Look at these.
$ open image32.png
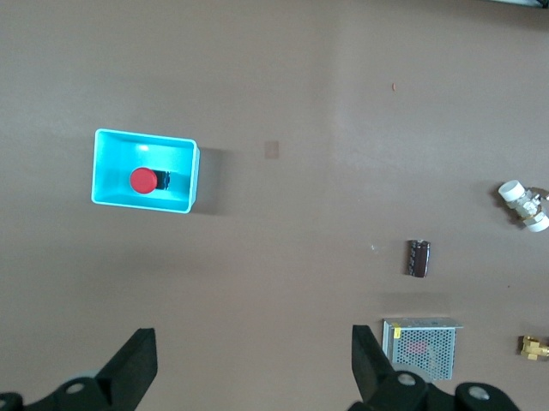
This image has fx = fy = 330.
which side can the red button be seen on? Left.
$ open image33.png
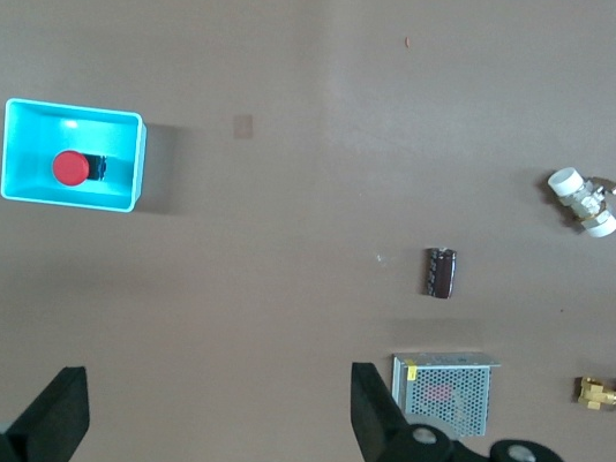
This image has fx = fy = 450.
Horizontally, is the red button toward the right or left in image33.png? Left.
